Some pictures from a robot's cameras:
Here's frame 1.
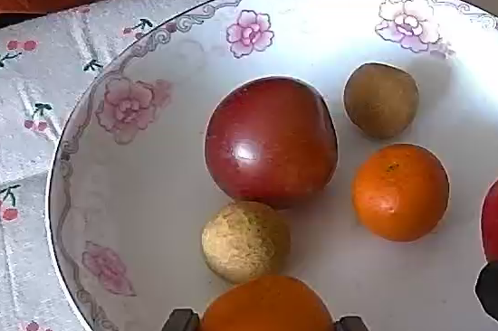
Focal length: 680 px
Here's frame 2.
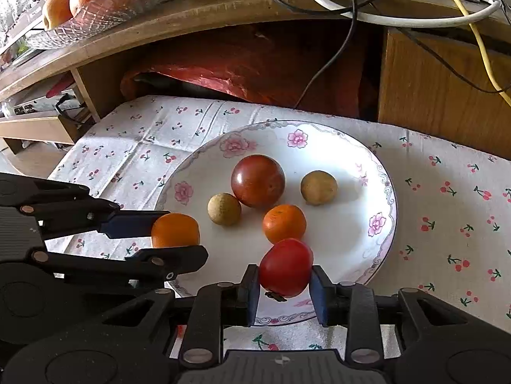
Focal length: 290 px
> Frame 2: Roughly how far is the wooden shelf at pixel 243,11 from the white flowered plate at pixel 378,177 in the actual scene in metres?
0.183
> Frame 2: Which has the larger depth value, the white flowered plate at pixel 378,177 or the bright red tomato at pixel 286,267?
white flowered plate
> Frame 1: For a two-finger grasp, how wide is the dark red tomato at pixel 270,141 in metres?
0.041
